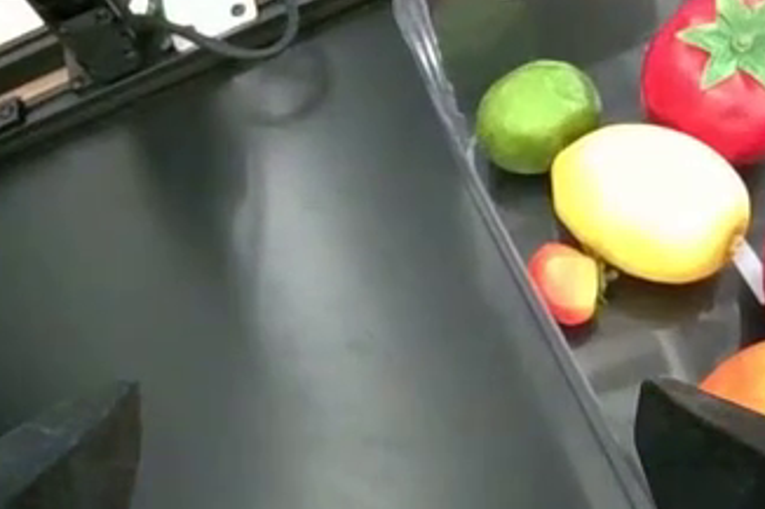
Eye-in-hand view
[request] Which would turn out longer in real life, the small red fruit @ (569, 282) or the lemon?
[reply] lemon
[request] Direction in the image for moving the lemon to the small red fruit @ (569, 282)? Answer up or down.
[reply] down
